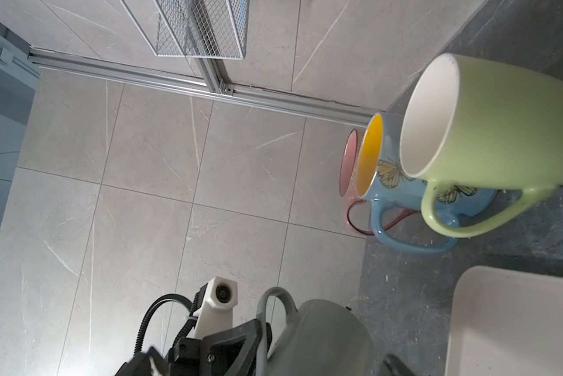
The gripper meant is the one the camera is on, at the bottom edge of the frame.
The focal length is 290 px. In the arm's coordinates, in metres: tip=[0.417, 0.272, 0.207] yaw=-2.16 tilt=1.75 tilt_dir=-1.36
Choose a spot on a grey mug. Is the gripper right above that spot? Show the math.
Grey mug: at (314, 363)
Where the gripper would land: right of the picture
Gap right in the picture ≈ -0.012 m
Gap up in the picture ≈ 0.137 m
Picture right, in the arm's axes = (cos(yaw), sin(yaw)) = (cos(-2.16), sin(-2.16)) = (-0.556, -0.831)
Picture up, in the arm's axes = (-sin(yaw), cos(yaw)) = (0.831, -0.556)
Move = gap right * picture right + gap up * picture up = -0.012 * (-0.556, -0.831) + 0.137 * (0.831, -0.556) = (0.121, -0.066) m
Target = tip + move = (0.417, 0.272) + (0.121, -0.066) = (0.538, 0.206) m
Length of the move = sqrt(0.121^2 + (-0.066)^2) = 0.138 m
Lined up (within 0.02 m)? 0.138 >= 0.02, so no
